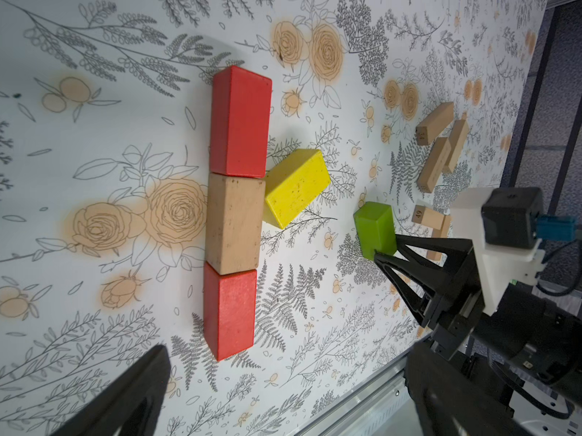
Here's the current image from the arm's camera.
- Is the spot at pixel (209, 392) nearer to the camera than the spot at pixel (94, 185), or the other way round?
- The spot at pixel (94, 185)
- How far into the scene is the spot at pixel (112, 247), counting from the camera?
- 14.2 centimeters
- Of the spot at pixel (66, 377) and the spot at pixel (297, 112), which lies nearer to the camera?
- The spot at pixel (66, 377)
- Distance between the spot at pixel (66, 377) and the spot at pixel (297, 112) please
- 22.6 centimeters
